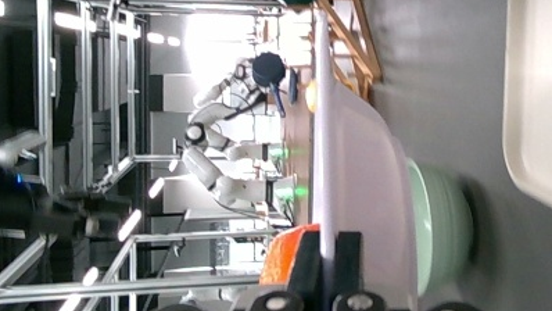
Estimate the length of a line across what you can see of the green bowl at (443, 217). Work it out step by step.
Real span ≈ 10.9 cm
Edges: (438, 169), (447, 282)
Span in pixels = √((447 - 438)² + (282 - 169)²) = 113 px
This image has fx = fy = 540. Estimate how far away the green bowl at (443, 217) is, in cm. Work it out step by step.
Depth = focal length × real span / span in pixels = 540 × 10.9 / 113 = 52.1 cm
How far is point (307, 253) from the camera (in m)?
0.14
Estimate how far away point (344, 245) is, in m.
0.15
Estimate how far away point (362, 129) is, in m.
0.19
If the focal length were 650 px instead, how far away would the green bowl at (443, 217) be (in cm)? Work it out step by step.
Depth = focal length × real span / span in pixels = 650 × 10.9 / 113 = 62.7 cm
